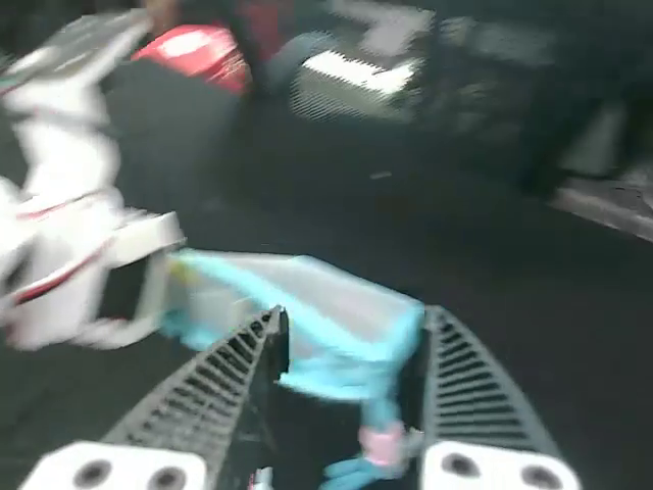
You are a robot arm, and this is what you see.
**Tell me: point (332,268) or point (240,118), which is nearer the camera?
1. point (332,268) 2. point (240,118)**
1

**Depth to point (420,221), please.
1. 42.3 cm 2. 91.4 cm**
1

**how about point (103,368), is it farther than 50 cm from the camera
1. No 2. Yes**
1

